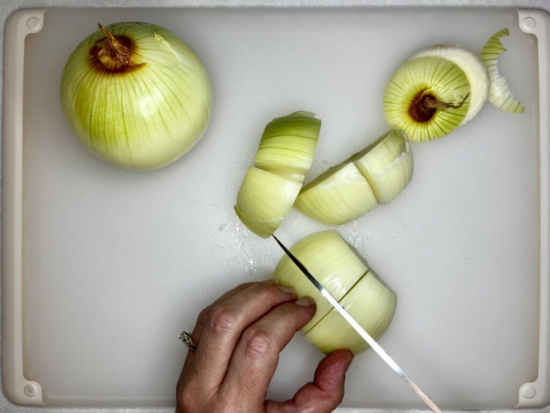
Query: dist the point at (157, 62) to the cut onion piece located at (277, 171)?
Result: Approximately 9.8 cm.
Query: dist the point at (519, 290) to the point at (422, 275)?
Result: Approximately 6.6 cm.
Query: Tell me the distance from the viewpoint to the cut onion piece located at (277, 171).
Result: Approximately 51.6 cm.
Query: Tell me the distance from the viewpoint to the point at (157, 62).
Result: Approximately 49.3 cm.
Query: How far is the point at (306, 350) from where the picture was taken?
Result: Approximately 56.2 cm.
Query: How far is the point at (519, 290) from me, looking through this camera?
Result: Approximately 56.3 cm.
Query: Depth reading at the point at (422, 275)?
Result: Approximately 56.4 cm.
